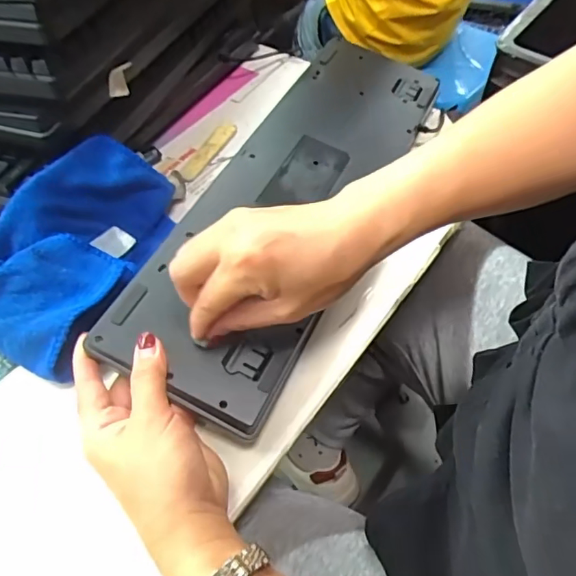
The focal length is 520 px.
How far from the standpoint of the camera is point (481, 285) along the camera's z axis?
498 millimetres

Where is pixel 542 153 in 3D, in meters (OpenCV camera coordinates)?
(0.155, -0.082, 0.314)

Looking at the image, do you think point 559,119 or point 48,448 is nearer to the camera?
point 559,119

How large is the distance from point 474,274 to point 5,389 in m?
0.428

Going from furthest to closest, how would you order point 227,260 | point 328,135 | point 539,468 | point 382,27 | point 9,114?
point 382,27
point 328,135
point 9,114
point 227,260
point 539,468

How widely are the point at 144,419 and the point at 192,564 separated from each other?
83mm

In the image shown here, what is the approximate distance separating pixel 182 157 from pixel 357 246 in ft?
1.009

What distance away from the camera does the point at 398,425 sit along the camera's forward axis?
106.5 centimetres

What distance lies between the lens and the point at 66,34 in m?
0.403

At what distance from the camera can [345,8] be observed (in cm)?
95.6

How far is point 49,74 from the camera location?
397 millimetres

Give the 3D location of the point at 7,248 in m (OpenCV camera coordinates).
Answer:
(-0.223, -0.031, 0.410)

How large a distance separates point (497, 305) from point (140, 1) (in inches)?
17.64

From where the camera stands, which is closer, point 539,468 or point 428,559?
point 539,468

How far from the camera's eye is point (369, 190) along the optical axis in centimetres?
32.4

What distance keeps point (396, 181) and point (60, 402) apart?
0.937 ft

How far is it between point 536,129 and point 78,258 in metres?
0.342

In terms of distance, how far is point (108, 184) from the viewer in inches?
17.42

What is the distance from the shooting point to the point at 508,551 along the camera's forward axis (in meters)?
0.224

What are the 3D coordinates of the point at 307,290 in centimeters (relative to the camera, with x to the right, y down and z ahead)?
(1.2, 0.1, 30.8)

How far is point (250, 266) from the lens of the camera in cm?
29.1

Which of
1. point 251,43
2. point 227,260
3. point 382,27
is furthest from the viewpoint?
point 382,27
